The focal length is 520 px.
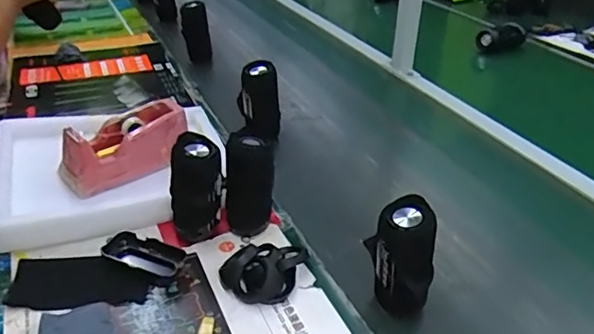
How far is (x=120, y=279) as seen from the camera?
26.45 inches

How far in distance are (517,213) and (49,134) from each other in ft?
3.106

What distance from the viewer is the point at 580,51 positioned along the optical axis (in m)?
1.588

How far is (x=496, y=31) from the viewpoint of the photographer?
1514 mm

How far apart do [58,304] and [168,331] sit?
0.146m

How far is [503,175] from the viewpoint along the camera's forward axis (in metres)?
1.131

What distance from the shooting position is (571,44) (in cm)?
161.7

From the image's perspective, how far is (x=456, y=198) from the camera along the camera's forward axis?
3.860ft

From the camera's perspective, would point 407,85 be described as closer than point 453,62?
Yes

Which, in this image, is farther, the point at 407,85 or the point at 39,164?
the point at 407,85

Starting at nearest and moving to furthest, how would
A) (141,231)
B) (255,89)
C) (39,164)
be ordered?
(141,231), (39,164), (255,89)

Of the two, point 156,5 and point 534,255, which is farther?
point 156,5

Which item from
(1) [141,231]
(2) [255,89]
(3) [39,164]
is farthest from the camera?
(2) [255,89]

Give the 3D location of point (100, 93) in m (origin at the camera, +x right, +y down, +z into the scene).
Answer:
(-0.445, -0.167, 1.184)

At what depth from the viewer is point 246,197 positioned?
0.743 metres

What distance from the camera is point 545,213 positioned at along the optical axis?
1113 millimetres

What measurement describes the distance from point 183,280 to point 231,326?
10.2 centimetres

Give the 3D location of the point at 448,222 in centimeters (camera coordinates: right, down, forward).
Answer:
(34.7, 12.7, 119.3)

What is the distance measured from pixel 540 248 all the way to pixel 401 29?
23.87 inches

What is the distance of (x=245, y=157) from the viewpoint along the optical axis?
71.4 centimetres

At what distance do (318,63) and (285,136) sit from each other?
1.124ft

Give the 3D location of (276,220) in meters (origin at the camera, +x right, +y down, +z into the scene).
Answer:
(-0.032, 0.083, 0.804)

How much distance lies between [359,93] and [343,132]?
10.8 cm
